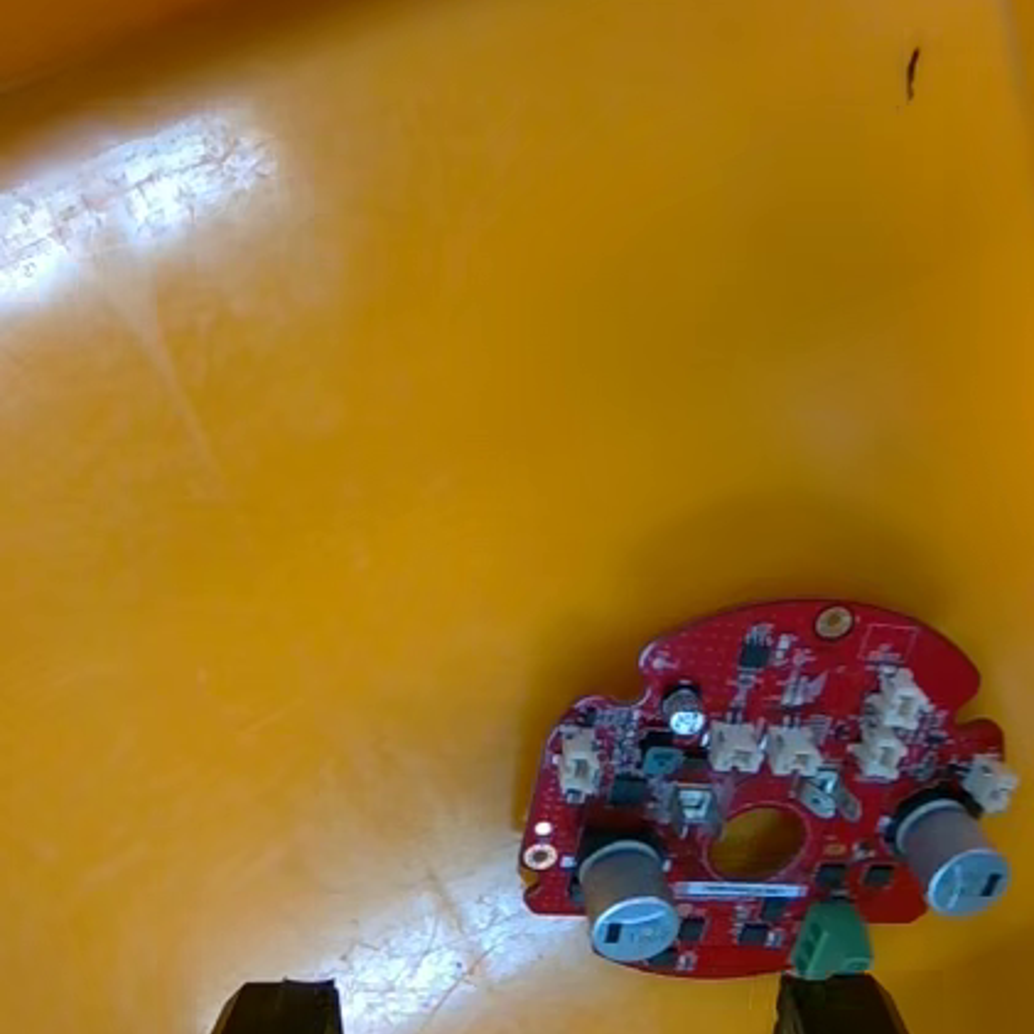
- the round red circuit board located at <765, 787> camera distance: 180 millimetres.
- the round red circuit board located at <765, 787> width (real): 91 millimetres.
